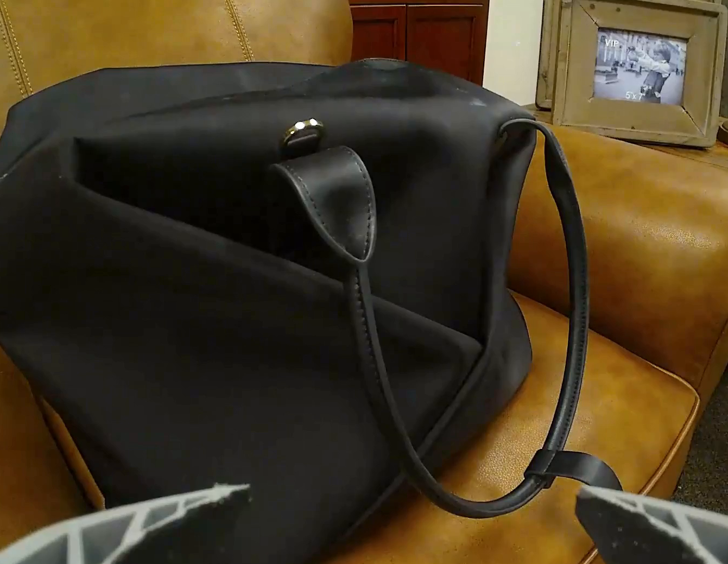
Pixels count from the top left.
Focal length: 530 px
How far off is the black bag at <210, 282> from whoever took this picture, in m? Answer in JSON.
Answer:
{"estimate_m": 0.228}
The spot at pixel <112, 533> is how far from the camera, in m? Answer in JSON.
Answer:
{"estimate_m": 0.079}
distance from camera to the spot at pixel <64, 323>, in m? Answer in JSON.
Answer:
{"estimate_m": 0.229}
